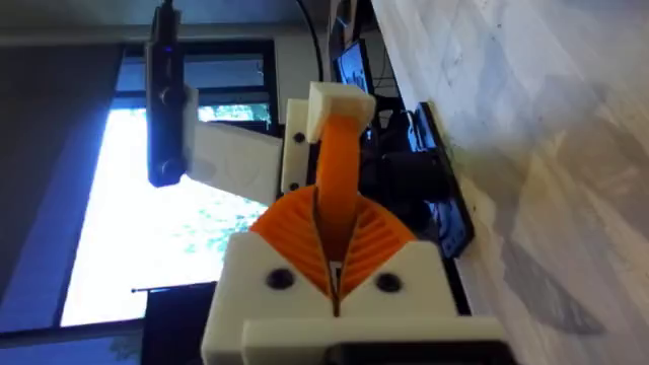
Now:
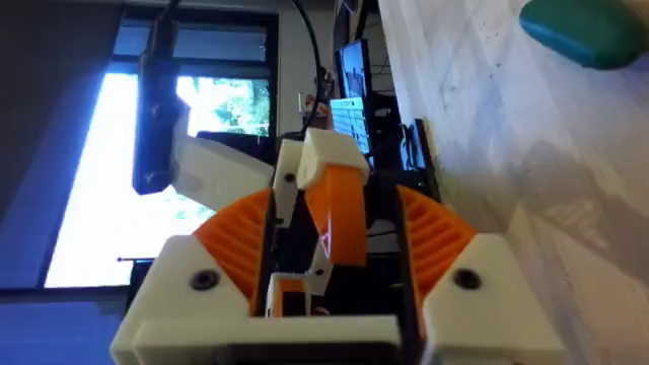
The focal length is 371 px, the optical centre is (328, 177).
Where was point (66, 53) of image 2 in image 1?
[71, 93]
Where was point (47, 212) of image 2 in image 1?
[59, 250]
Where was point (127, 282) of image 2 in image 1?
[142, 314]
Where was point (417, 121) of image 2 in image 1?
[422, 104]
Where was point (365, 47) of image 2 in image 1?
[363, 47]
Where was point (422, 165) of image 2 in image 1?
[432, 145]
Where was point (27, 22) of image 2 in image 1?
[33, 68]
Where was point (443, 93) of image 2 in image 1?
[446, 69]
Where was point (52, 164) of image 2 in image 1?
[62, 202]
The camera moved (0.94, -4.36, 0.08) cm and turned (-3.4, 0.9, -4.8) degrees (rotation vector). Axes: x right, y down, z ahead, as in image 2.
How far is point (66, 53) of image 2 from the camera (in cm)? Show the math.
Same point in image 1: (71, 93)
Lens distortion: small
Without the rotation = (71, 93) rotated by (3.4, -0.9, 4.8) degrees = (67, 46)
Shift in y = 46 - 53 = -7 px, too small to triangulate
Depth by eye: about 279.4 cm
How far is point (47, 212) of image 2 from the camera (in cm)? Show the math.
Same point in image 1: (59, 250)
Lens distortion: small
Without the rotation = (59, 250) rotated by (3.4, -0.9, 4.8) degrees = (48, 205)
Shift in y = 205 - 212 = -7 px, too small to triangulate
Depth by eye: about 239.4 cm
